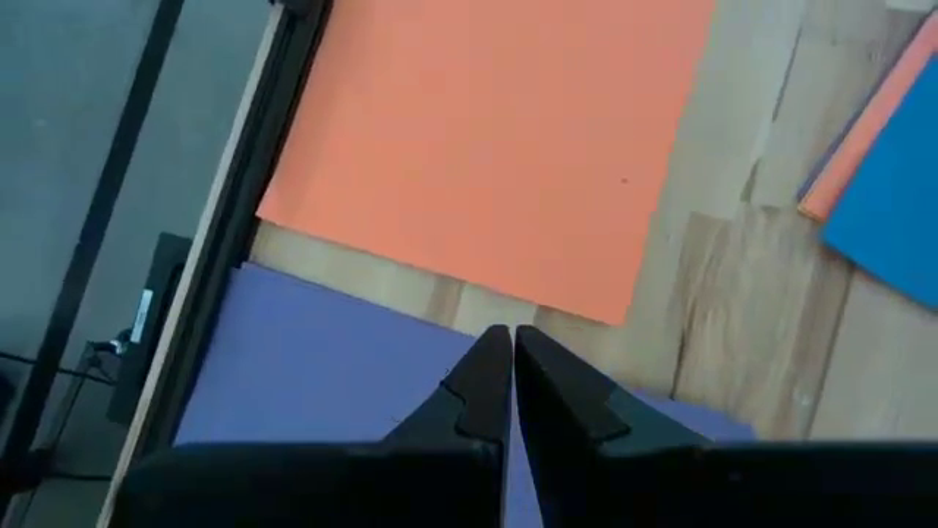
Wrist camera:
left-right and up-down from the tool axis to the salmon-orange sheet at (474, 166) (cm) = 1.0 left / 1.6 up
remaining stroke from the jaw tips to the salmon-orange sheet at (474, 166) (cm) = 19.1
